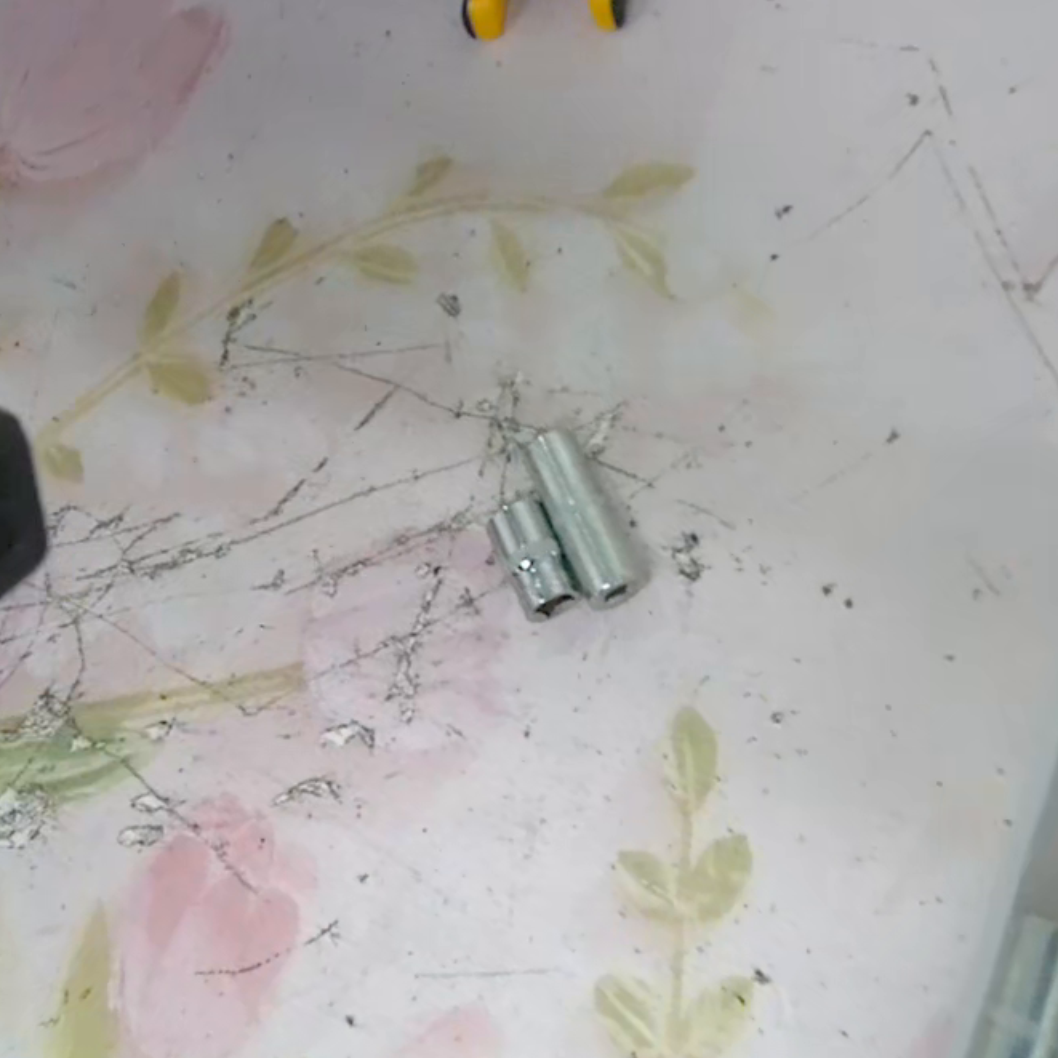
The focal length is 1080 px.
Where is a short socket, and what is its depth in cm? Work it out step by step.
Location: (524, 537)
Endpoints: (506, 504), (558, 608)
Span in the image = √((558 − 506)² + (608 − 504)²) = 116 px
Actual span ≈ 3.2 cm
Distance from the camera = focal length × actual span ÷ span in the image = 1080 × 3.2 ÷ 116 = 29.8 cm
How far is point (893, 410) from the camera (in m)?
0.295
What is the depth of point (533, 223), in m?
0.339
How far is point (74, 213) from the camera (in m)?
0.394
